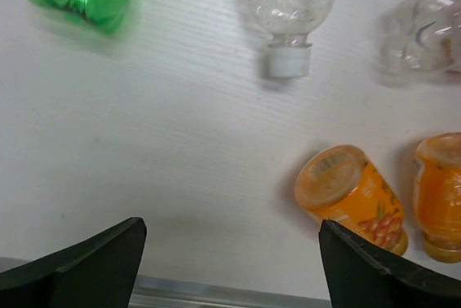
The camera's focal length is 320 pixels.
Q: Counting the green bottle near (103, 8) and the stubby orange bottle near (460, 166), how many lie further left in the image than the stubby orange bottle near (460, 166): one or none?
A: one
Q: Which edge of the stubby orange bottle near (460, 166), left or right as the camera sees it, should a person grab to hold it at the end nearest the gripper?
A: left
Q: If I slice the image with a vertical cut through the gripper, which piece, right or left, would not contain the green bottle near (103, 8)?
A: right
